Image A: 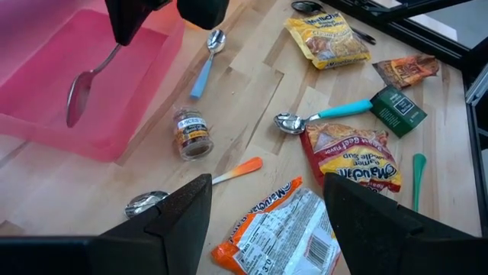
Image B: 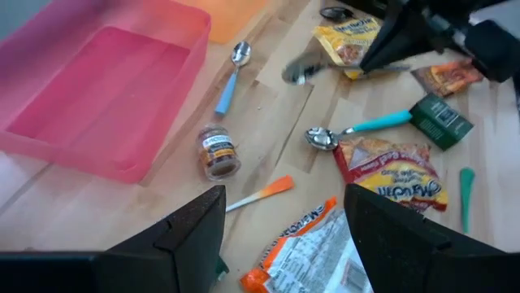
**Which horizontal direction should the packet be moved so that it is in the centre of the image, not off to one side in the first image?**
left

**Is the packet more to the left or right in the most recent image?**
right

